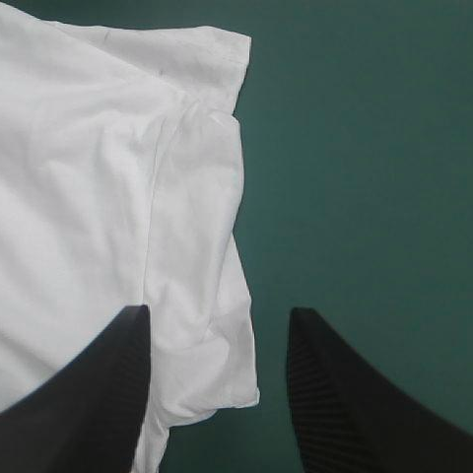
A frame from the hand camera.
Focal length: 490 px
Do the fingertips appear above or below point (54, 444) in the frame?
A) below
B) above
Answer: B)
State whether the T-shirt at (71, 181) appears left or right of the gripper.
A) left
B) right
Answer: A)
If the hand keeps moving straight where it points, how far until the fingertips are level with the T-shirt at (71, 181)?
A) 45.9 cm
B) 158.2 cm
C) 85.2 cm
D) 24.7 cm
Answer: D)
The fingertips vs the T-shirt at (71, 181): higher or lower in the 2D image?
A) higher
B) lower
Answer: B)
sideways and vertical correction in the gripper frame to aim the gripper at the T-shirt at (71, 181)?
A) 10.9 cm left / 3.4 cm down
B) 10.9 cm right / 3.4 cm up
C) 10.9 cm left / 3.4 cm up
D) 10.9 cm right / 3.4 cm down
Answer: A)
